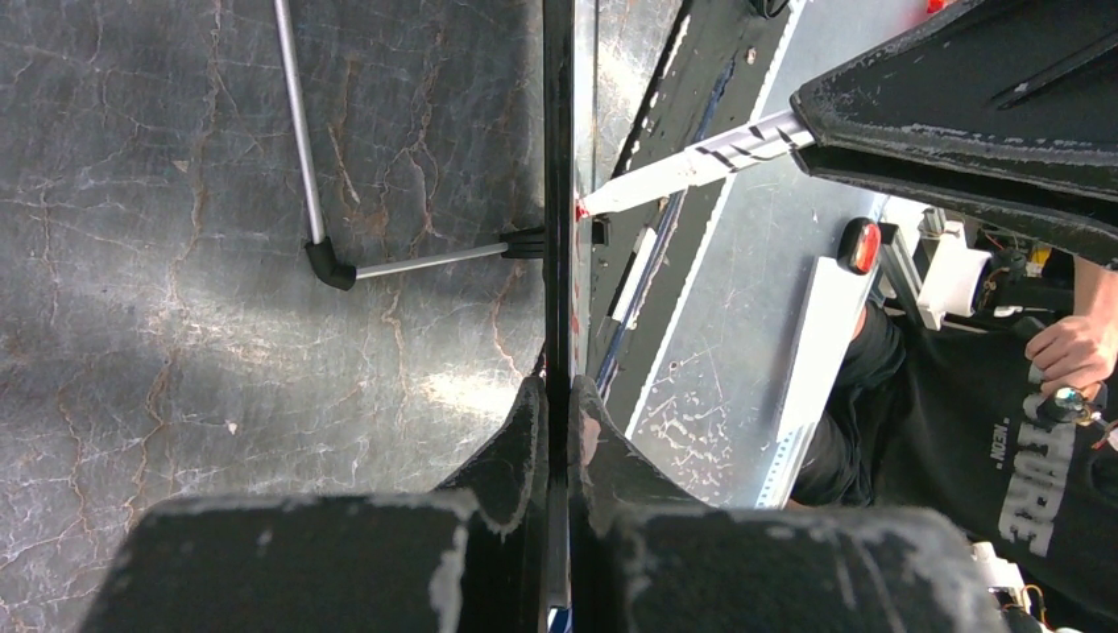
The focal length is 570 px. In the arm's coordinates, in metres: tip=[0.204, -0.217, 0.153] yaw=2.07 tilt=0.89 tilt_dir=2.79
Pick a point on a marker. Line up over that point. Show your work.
Marker: pixel (758, 141)
Spot straight below the gripper: (334, 280)
Gap right in the picture ~ 0.037 m
Gap up in the picture ~ 0.062 m
Picture right, in the arm's axes = (cos(yaw), sin(yaw)) = (cos(2.07), sin(2.07)) = (-0.479, 0.878)
Picture up, in the arm's axes = (-sin(yaw), cos(yaw)) = (-0.878, -0.479)
Move = gap right * picture right + gap up * picture up = 0.037 * (-0.479, 0.878) + 0.062 * (-0.878, -0.479) = (-0.072, 0.003) m
New position = tip + move = (0.204, -0.217) + (-0.072, 0.003) = (0.132, -0.214) m
Length of the move = sqrt((-0.072)**2 + 0.003**2) = 0.072 m
Lined up to begin with (within 0.02 m)? 0.072 >= 0.02, so no
